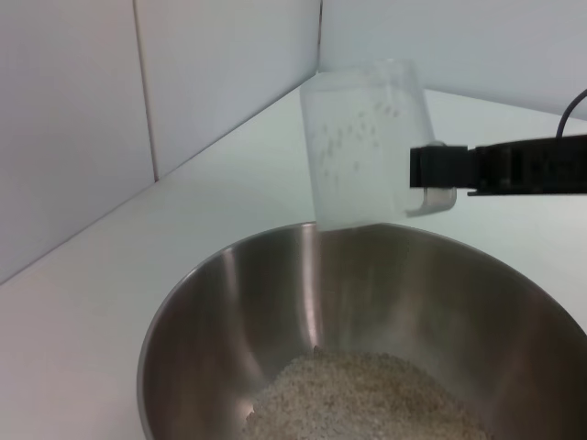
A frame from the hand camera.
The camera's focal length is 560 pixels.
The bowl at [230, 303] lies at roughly 13.8 inches from the camera.
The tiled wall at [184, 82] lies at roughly 22.5 inches from the camera.
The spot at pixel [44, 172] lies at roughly 17.5 inches from the camera.
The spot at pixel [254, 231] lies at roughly 20.0 inches from the camera.
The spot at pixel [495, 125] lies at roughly 28.0 inches from the camera.
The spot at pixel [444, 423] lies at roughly 13.4 inches from the camera.
